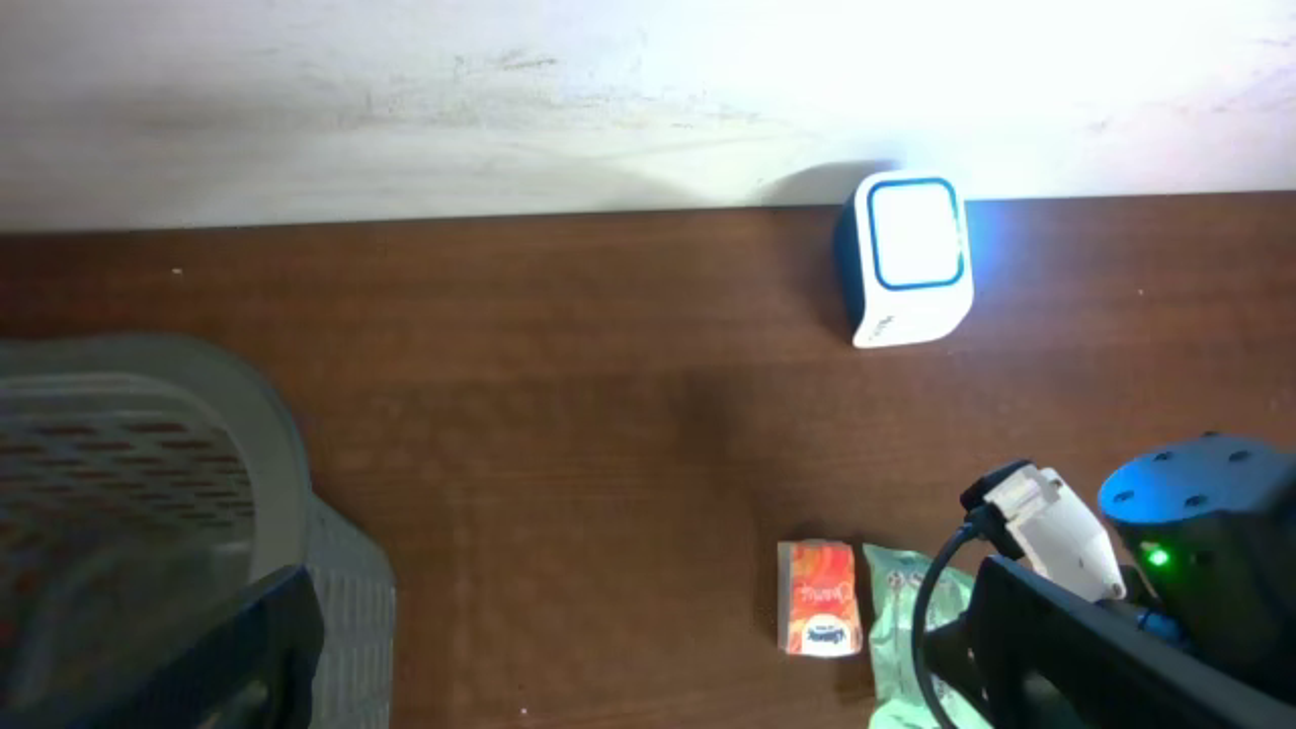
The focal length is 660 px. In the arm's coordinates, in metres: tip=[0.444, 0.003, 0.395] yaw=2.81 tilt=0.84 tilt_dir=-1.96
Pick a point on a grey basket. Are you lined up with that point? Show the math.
Grey basket: pixel (158, 505)
Going straight down, the gripper lands at: (611, 620)
Offset right in the picture ≈ -0.277 m
Offset up in the picture ≈ 0.060 m
Picture right, in the arm's axes = (cos(yaw), sin(yaw)) = (cos(2.81), sin(2.81)) = (-0.946, 0.326)
Picture up, in the arm's axes = (-sin(yaw), cos(yaw)) = (-0.326, -0.946)
Move = offset right × picture right + offset up × picture up = -0.277 × (-0.946, 0.326) + 0.060 × (-0.326, -0.946) = (0.242, -0.147) m
New position = tip + move = (0.444, 0.003) + (0.242, -0.147) = (0.686, -0.144) m
Distance to move = √(0.242² + (-0.147)²) = 0.283 m
Lined up (within 0.02 m)? 0.283 ≥ 0.02, so no
